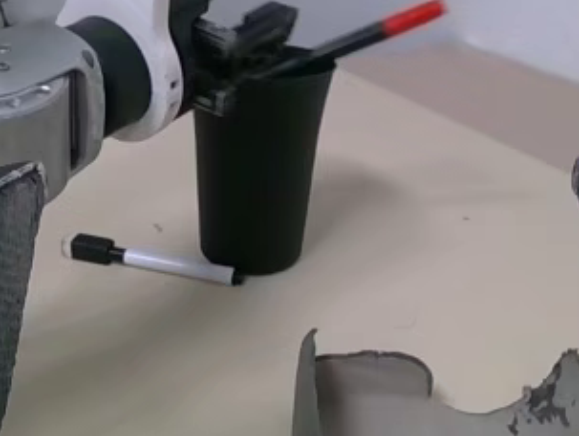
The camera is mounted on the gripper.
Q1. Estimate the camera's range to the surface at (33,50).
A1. Roughly 25.0 centimetres.

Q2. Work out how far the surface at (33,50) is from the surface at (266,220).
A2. Roughly 18.8 centimetres.

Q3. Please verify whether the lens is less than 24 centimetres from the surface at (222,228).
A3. No.

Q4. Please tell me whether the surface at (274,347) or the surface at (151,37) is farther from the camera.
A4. The surface at (274,347).

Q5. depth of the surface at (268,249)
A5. Roughly 42.3 centimetres.

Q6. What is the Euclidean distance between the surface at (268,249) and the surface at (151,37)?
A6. Roughly 17.1 centimetres.

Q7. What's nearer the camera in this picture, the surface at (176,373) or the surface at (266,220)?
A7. The surface at (176,373).

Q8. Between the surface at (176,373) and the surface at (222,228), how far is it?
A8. Roughly 9.0 centimetres.

